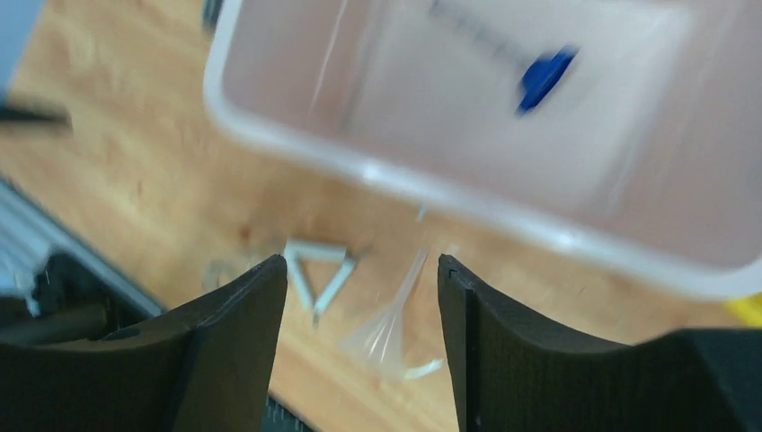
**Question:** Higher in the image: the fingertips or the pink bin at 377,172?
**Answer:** the pink bin at 377,172

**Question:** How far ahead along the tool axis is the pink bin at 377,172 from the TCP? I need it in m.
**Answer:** 0.060

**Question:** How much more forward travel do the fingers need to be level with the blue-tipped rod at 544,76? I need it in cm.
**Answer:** 17.2

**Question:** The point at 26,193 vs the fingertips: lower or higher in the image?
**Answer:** higher

